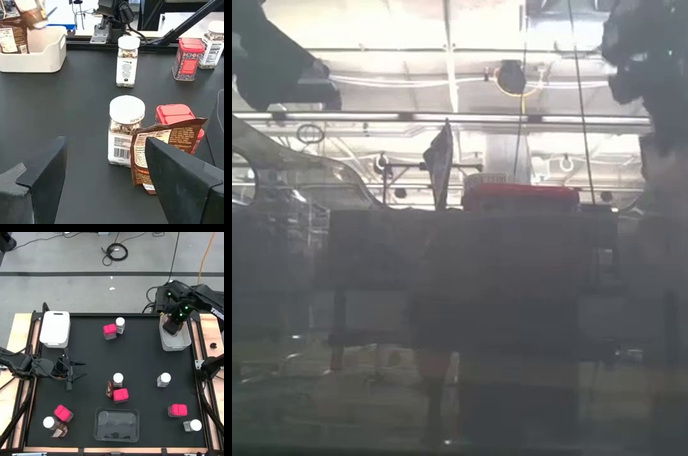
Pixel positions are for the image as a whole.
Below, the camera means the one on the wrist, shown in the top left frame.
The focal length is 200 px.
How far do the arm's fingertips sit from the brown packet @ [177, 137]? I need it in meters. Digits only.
0.156

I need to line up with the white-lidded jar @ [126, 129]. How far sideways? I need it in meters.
right by 0.040

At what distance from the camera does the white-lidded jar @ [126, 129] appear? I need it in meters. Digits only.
0.259

